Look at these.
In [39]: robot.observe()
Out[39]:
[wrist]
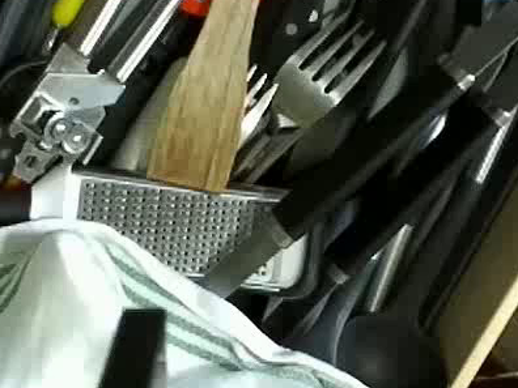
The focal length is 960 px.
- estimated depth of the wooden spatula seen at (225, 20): 56 centimeters
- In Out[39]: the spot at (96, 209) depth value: 58 centimeters
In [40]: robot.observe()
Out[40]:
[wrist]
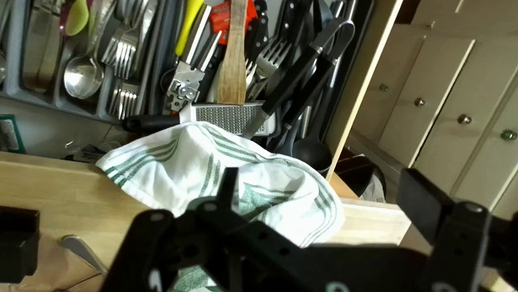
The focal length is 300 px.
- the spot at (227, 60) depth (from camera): 50 centimeters
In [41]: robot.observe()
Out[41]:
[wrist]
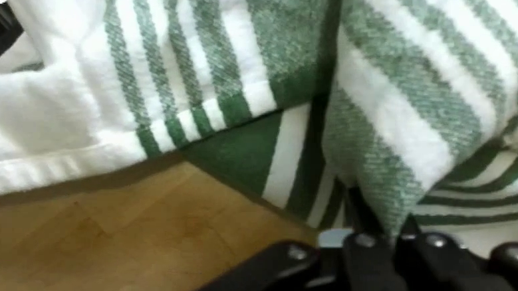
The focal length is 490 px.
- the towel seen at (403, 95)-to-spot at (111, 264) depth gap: 9 centimeters
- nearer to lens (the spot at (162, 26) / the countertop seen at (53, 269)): the spot at (162, 26)
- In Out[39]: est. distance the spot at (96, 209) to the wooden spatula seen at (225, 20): 14 centimeters
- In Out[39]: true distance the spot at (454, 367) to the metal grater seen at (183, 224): 21 centimeters
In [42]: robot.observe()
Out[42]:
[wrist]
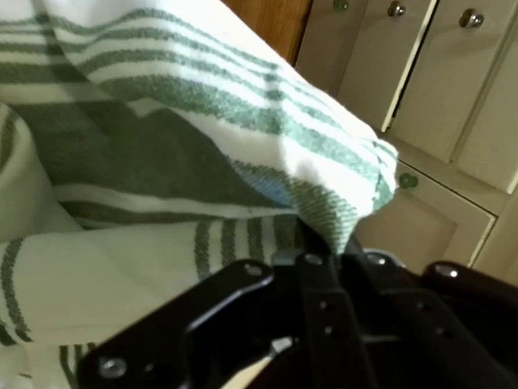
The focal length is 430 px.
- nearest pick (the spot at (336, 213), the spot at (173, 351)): the spot at (173, 351)
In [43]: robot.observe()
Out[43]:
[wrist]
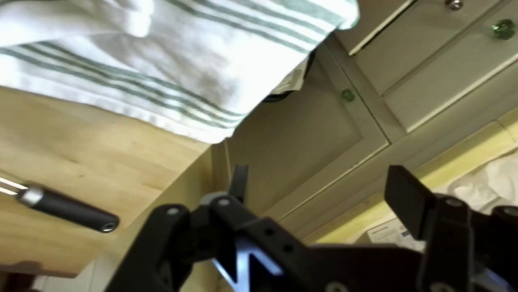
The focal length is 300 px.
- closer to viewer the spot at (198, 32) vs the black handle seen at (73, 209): the spot at (198, 32)
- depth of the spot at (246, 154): 100 centimeters
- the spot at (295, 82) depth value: 82 centimeters
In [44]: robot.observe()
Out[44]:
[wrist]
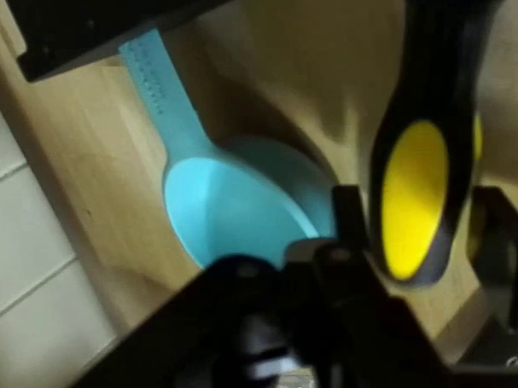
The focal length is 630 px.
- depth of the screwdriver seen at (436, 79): 13 centimeters
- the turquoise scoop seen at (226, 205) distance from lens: 23 centimeters
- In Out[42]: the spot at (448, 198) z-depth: 75 centimeters
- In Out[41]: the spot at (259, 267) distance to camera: 11 centimeters
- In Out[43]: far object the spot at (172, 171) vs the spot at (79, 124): the spot at (172, 171)
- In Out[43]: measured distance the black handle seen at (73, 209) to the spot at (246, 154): 64 centimeters
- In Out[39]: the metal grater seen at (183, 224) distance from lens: 59 centimeters
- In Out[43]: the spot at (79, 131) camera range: 32 centimeters
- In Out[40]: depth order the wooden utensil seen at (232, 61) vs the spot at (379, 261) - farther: the wooden utensil seen at (232, 61)
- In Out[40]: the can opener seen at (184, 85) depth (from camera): 50 centimeters
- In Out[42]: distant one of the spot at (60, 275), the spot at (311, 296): the spot at (60, 275)
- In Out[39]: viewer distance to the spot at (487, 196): 64 centimeters
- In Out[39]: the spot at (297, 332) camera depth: 61 centimeters
